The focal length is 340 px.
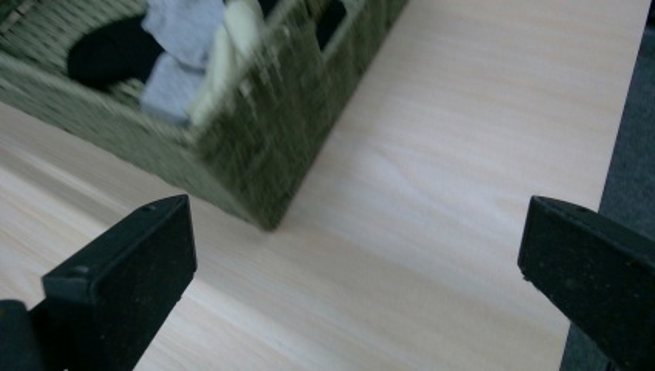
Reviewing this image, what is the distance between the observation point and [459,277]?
0.205 meters

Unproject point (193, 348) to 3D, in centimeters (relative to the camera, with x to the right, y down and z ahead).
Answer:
(-8.4, 10.3, 21.1)

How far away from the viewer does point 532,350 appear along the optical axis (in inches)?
7.29

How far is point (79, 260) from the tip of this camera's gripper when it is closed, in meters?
0.075

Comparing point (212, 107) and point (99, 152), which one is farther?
point (99, 152)

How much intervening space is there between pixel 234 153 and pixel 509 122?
7.66 inches

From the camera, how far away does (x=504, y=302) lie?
0.196 metres

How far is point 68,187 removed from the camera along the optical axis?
272 millimetres

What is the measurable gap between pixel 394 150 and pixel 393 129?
0.018 meters

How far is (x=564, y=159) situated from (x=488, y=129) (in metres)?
0.052

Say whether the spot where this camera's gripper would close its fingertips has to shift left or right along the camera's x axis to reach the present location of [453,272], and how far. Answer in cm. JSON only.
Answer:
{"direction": "right", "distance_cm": 6.9}

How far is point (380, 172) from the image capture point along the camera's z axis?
0.238 metres

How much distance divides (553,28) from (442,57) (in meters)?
0.090

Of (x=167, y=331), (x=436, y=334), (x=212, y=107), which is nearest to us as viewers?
(x=212, y=107)

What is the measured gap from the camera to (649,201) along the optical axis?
0.792 metres

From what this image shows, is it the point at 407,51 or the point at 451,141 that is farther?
the point at 407,51

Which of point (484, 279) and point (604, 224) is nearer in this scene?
point (604, 224)

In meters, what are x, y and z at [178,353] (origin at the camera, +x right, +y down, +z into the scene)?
(-0.094, 0.106, 0.211)

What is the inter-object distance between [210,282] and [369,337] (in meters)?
0.110

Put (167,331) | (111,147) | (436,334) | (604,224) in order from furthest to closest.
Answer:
1. (111,147)
2. (167,331)
3. (436,334)
4. (604,224)

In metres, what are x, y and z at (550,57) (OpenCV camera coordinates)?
(0.171, -0.097, 0.254)

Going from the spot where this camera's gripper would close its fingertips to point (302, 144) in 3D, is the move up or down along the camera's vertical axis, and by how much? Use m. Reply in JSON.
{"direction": "up", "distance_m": 0.033}

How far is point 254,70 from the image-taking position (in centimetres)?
14.2

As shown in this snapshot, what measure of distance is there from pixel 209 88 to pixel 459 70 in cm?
19.1

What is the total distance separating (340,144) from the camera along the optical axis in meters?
0.251

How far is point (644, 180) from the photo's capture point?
811 millimetres

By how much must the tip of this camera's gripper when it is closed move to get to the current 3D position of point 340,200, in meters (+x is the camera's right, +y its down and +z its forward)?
(0.001, 0.004, 0.122)
